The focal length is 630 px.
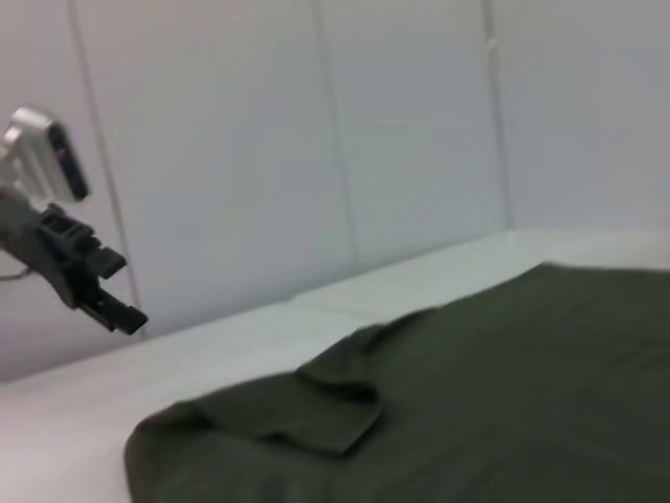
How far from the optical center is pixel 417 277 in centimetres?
104.5

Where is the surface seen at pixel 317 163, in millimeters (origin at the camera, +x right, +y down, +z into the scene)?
(-42, -154, 1102)

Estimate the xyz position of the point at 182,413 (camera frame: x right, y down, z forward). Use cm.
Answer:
(-13.3, 13.5, 53.5)

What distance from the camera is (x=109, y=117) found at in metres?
0.897

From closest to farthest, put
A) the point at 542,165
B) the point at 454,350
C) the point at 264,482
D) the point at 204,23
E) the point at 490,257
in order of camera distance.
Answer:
the point at 264,482 < the point at 454,350 < the point at 204,23 < the point at 490,257 < the point at 542,165

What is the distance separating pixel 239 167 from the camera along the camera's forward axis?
3.333ft

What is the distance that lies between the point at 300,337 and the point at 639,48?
778mm

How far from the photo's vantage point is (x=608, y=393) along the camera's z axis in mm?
498

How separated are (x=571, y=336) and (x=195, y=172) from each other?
1.972 feet

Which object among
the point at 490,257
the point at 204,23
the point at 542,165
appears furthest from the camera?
the point at 542,165

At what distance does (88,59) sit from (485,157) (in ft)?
2.613

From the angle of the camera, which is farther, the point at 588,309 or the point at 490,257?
the point at 490,257

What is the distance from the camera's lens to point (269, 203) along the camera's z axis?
105.2cm

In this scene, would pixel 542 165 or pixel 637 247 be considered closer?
pixel 637 247

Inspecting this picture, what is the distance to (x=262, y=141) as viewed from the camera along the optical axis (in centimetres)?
103.6

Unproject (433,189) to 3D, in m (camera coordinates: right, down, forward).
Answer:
(0.184, -0.127, 1.263)

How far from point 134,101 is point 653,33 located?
2.763ft

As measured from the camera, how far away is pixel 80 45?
0.870 metres

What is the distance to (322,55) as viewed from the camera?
1.092 meters

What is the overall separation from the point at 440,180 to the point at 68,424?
2.829 ft

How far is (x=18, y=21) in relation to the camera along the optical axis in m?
0.825

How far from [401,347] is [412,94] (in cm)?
67.1

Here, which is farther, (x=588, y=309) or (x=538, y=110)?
(x=538, y=110)
